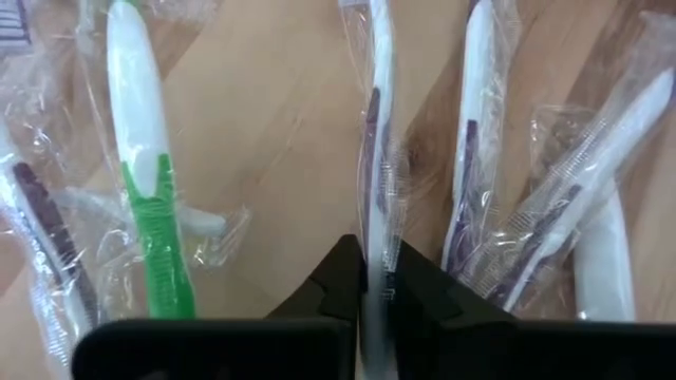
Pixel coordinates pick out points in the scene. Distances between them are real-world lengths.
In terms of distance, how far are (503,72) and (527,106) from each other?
13 mm

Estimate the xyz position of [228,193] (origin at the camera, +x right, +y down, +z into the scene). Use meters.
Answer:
(-0.035, 0.001, 0.109)

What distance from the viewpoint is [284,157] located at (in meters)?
0.111

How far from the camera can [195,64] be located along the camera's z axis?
11.9 cm

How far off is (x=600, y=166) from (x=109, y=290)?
0.154 m

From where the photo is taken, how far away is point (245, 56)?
0.390 feet

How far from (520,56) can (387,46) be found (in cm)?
4.4

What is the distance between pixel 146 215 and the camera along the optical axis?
90mm

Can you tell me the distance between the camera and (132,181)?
0.091 meters

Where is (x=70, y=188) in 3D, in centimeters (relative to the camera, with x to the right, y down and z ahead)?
(-8.2, -0.1, 10.4)

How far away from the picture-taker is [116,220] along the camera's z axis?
0.103 m

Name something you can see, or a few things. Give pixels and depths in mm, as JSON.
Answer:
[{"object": "thin wrapped toothbrush", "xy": [376, 126], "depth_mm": 105}]

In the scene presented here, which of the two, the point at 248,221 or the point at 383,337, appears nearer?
the point at 383,337

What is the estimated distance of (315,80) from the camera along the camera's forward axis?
0.377 feet

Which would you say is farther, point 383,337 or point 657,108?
point 657,108

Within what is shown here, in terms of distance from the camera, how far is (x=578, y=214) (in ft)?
0.329

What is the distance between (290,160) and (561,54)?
3.84 inches
